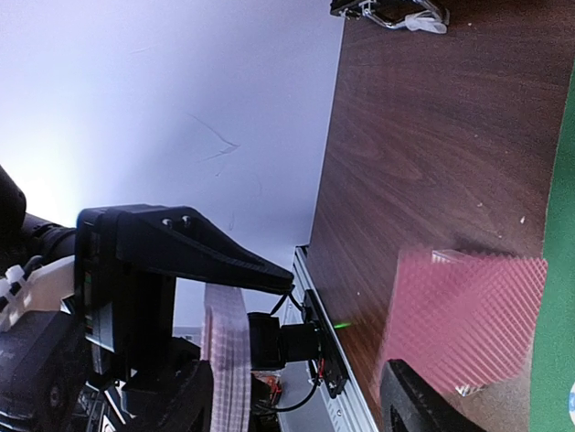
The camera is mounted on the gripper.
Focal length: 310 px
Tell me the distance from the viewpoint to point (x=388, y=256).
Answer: Depth: 31.1 centimetres.
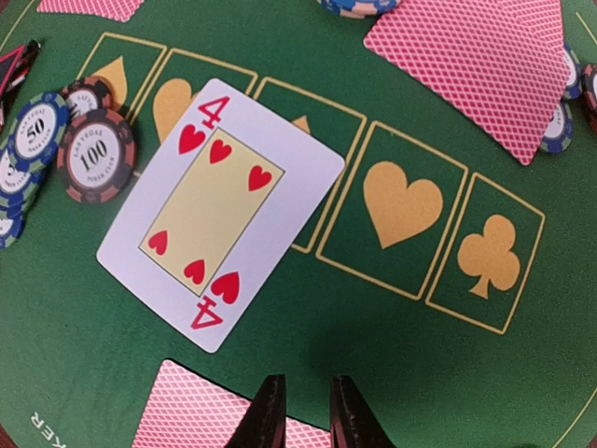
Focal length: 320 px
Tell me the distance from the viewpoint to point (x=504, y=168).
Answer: Depth: 11.3 centimetres.
